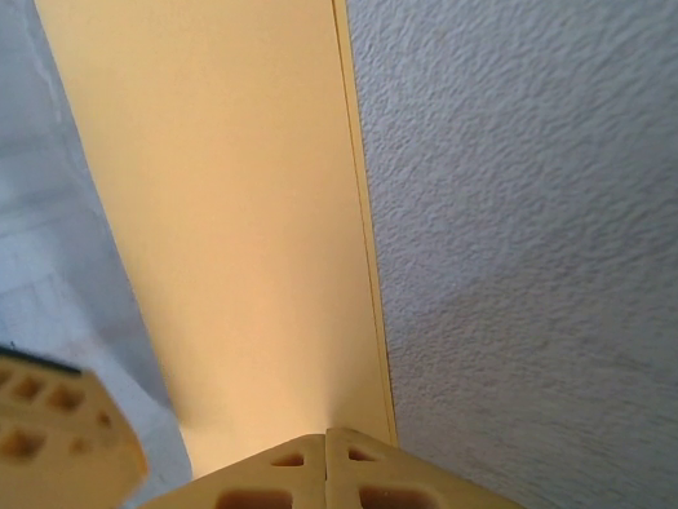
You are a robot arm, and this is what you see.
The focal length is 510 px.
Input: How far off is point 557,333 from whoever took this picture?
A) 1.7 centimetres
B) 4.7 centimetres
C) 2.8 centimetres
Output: B) 4.7 centimetres
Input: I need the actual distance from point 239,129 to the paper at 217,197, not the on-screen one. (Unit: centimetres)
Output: 1.6 centimetres
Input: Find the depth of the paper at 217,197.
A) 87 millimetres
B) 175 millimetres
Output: A) 87 millimetres
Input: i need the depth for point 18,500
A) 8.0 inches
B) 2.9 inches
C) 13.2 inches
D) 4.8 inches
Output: D) 4.8 inches
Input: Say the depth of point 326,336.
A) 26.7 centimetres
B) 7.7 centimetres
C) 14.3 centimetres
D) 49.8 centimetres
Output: B) 7.7 centimetres
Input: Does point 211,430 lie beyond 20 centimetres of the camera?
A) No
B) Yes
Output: A) No
